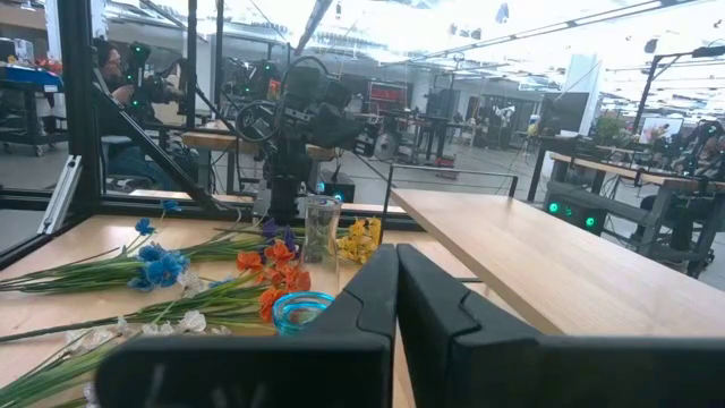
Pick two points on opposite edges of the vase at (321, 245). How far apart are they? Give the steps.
Physical size ≈ 4.5 cm
Edges: (304, 245), (336, 246)
Size in pixels = √((336 - 304)² + (246 - 245)²) = 32 px
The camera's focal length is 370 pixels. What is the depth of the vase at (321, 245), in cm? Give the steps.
Depth = focal length · physical size / size in pixels = 370 · 4.5 / 32 = 52.0 cm
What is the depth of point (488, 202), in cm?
52.8
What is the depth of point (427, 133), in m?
4.639
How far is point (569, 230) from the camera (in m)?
0.431
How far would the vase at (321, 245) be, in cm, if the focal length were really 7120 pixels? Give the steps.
Depth = focal length · physical size / size in pixels = 7120 · 4.5 / 32 = 1001.2 cm
